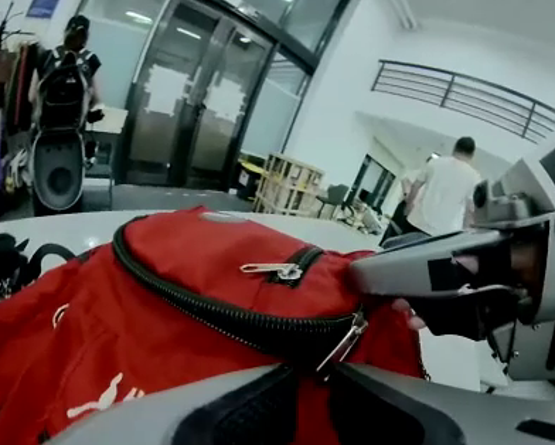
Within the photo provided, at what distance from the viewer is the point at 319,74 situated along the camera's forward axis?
349.0cm

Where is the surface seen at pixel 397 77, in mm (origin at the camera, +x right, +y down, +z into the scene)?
(2297, -3120, 3682)

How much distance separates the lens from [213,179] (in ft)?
11.311

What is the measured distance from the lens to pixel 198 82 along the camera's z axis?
266.6 cm

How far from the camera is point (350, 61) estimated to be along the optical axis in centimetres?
350.9

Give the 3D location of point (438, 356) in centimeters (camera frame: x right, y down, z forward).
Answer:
(27.8, 23.0, 26.2)

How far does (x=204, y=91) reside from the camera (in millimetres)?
2764

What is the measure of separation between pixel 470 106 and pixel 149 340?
4.801m

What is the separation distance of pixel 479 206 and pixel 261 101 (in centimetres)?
381.6

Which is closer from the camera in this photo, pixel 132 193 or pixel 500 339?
pixel 500 339

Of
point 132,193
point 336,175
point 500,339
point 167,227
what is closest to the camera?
point 500,339

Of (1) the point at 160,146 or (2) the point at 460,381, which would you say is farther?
(1) the point at 160,146

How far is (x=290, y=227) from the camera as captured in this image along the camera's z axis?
65.0 cm

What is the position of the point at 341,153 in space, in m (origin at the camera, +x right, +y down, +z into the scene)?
(1.393, -1.574, 4.635)

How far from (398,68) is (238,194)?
13.551ft

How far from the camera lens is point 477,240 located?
0.303ft

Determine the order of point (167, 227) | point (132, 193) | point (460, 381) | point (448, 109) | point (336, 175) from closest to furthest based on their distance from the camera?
point (167, 227), point (460, 381), point (132, 193), point (448, 109), point (336, 175)

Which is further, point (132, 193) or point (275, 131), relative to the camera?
point (275, 131)

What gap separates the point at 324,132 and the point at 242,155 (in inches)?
64.67

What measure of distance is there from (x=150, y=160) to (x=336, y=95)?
3.288 m

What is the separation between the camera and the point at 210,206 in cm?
285.3

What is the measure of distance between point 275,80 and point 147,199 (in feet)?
8.665

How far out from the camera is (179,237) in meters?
0.161
